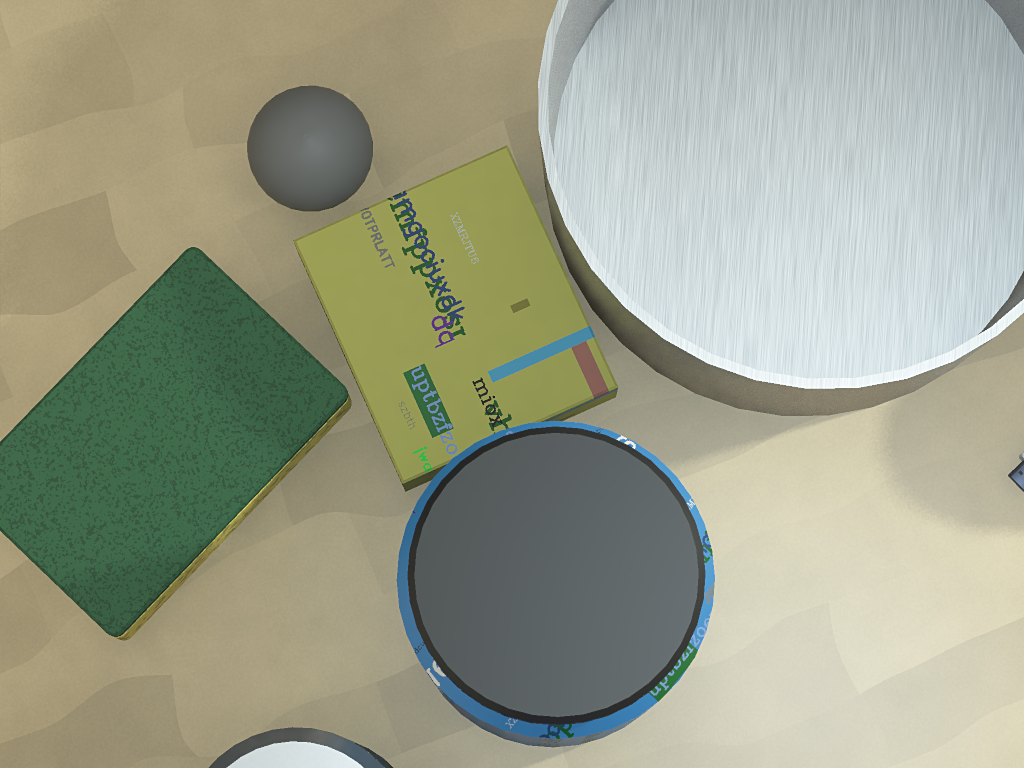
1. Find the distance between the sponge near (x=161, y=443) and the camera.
110.6 cm
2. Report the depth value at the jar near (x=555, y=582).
97.8 cm
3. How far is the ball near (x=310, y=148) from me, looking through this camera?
110.7 cm
